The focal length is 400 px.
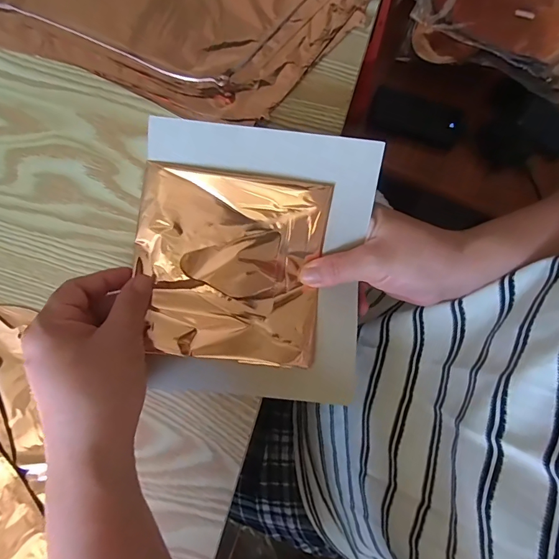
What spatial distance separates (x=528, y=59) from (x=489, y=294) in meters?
0.56

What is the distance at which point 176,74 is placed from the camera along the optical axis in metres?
0.34

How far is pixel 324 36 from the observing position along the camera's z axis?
14.01 inches

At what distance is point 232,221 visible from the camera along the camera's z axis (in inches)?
11.22

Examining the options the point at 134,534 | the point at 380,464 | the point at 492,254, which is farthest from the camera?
the point at 380,464

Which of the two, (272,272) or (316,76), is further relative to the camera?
(316,76)

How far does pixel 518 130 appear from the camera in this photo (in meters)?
0.69

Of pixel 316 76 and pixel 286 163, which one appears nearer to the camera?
pixel 286 163

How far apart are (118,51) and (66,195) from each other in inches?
5.56

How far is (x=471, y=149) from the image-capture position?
2.311 ft

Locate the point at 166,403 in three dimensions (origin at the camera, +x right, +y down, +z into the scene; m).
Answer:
(-0.084, 0.090, 0.301)

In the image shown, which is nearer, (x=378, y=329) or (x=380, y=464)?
(x=380, y=464)

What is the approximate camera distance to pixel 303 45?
35.2cm

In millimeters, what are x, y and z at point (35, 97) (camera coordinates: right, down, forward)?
(-216, -161, 334)

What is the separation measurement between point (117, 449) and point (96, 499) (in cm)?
2.4

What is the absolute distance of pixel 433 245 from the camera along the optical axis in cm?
27.5

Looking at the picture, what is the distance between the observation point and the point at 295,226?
29.0cm

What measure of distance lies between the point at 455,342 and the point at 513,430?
0.292 ft

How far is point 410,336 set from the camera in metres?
0.33

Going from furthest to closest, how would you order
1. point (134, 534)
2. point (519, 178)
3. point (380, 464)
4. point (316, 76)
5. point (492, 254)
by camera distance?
point (519, 178) → point (316, 76) → point (380, 464) → point (492, 254) → point (134, 534)

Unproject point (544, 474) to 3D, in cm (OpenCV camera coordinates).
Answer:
(12.1, 8.9, 19.9)

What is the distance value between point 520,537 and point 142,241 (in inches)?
10.46

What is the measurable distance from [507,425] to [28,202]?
367mm
